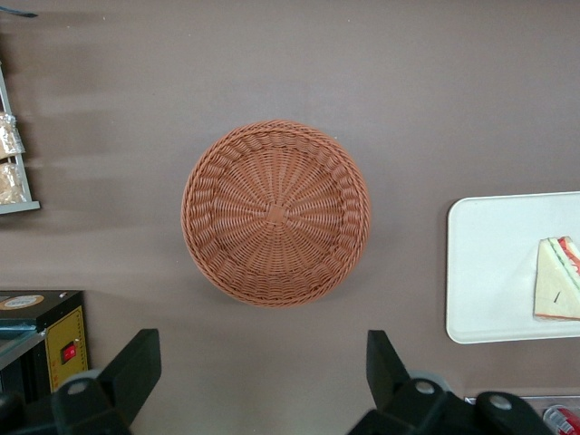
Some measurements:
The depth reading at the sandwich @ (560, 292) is fifty-seven centimetres.
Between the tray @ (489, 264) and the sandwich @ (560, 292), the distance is eleven centimetres.
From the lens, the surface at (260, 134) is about fifty-three centimetres away.
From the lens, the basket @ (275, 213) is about fifty-nine centimetres away.
